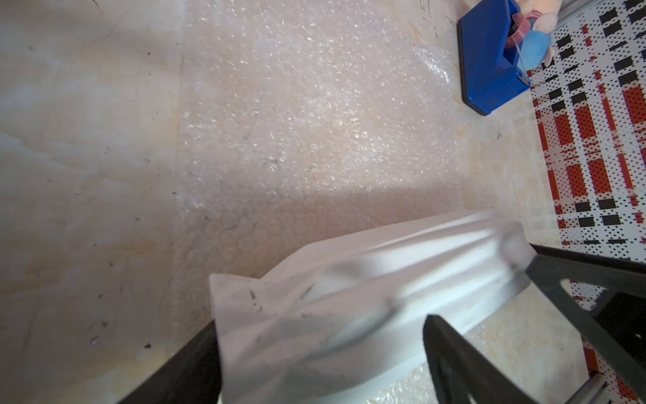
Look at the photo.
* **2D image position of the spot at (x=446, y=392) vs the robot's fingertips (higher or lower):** lower
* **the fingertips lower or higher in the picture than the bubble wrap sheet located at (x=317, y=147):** lower
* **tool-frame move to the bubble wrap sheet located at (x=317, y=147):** left: 0 inches, up: 2 inches, forward: 5 inches
